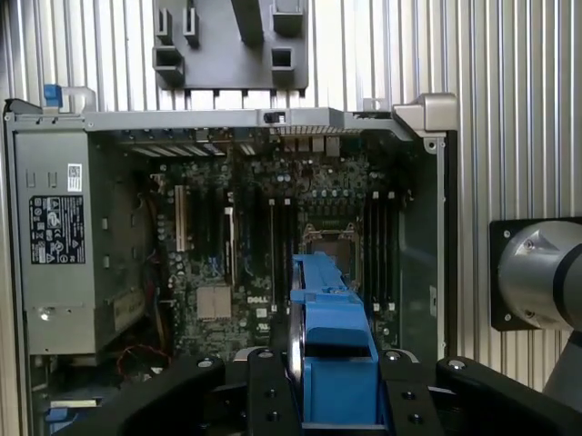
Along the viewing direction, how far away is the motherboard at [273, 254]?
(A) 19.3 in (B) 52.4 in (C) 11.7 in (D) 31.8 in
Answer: (A) 19.3 in
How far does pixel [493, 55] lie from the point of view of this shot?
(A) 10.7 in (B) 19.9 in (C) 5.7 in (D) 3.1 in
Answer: (B) 19.9 in
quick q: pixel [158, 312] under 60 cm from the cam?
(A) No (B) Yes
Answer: (B) Yes
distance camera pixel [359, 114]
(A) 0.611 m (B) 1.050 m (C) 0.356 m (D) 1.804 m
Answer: (C) 0.356 m
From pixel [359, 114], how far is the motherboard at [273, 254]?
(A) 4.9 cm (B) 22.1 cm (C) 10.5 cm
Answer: (B) 22.1 cm
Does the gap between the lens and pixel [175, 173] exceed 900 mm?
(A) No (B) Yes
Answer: (A) No
